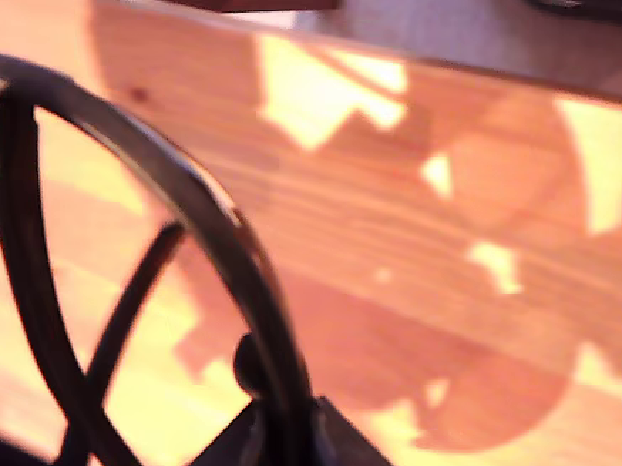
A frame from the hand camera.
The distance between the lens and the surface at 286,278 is 26.2 cm.
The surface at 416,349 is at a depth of 24.4 cm.
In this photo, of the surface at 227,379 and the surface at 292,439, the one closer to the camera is the surface at 292,439.
